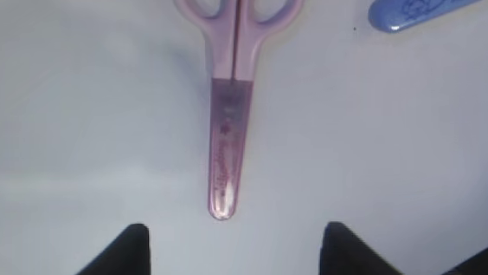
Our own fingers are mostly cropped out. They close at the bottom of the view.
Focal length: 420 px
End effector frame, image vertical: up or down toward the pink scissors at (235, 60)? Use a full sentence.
In the gripper's camera frame, the direction toward the pink scissors at (235, 60) is up.

